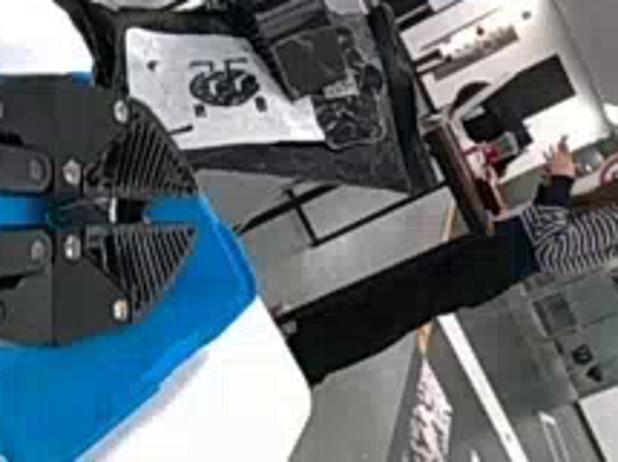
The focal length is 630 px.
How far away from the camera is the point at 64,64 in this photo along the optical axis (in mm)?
642

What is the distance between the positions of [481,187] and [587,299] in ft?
19.372

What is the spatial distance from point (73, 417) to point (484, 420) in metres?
4.796

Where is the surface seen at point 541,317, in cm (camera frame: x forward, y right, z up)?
(721.2, 278.8, -103.7)

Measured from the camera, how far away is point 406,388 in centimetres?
354.3

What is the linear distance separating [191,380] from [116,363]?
5.44 inches

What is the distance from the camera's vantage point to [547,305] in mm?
7164

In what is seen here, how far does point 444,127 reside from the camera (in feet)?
5.641

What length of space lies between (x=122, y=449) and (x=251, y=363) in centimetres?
22.9

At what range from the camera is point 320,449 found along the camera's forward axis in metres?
2.421

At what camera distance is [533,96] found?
7.141 meters

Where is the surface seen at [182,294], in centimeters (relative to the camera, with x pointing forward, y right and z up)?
(62.3, -11.9, -6.0)

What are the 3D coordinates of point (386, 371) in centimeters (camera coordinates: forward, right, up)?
(338.3, 42.8, -76.2)

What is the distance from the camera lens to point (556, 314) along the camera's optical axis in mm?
7151

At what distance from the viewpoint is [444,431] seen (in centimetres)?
375.1

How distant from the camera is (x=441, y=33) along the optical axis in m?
7.209
